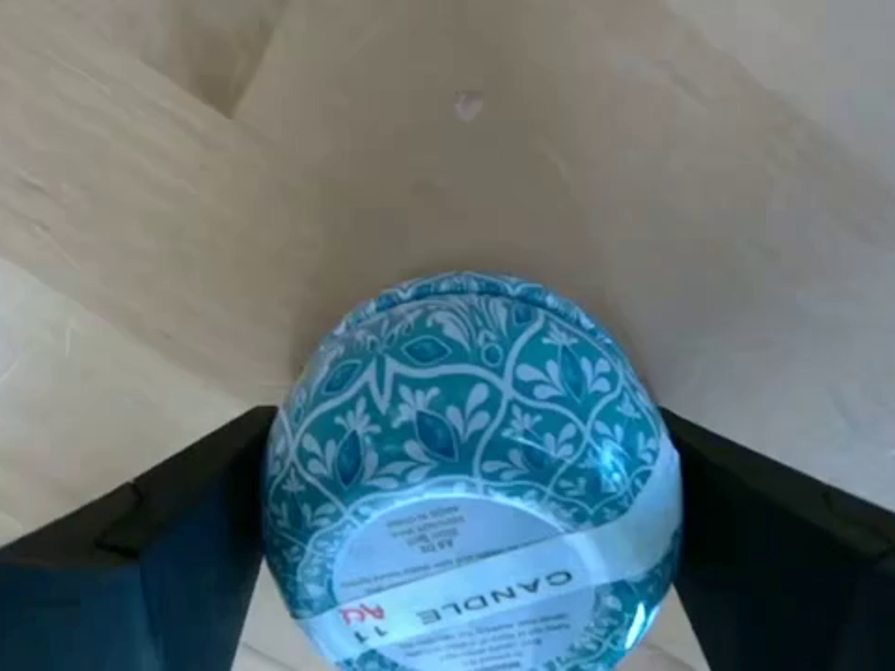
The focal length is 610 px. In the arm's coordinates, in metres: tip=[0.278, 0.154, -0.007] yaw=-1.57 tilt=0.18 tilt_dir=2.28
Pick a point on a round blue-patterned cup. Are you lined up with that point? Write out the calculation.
Round blue-patterned cup: pixel (468, 487)
Going straight down, the gripper lands at: (464, 434)
Error right in the image ≈ 0.002 m
Error up in the image ≈ 0.017 m, after correcting for the viewing angle (in raw pixels, the point is below the landing spot)
Image right, in the arm's axes = (cos(yaw), sin(yaw)) = (cos(-1.57), sin(-1.57)) = (0.001, -1.000)
Image up, in the arm's axes = (-sin(yaw), cos(yaw)) = (1.000, 0.001)
Move = error right × image right + error up × image up = 0.002 × (0.001, -1.000) + 0.017 × (1.000, 0.001) = (0.017, -0.002) m
Target = tip + move = (0.278, 0.154) + (0.017, -0.002) = (0.295, 0.152) m
Distance to move = √(0.017² + (-0.002)²) = 0.017 m
Lined up (within 0.02 m)? 0.017 < 0.02, so yes
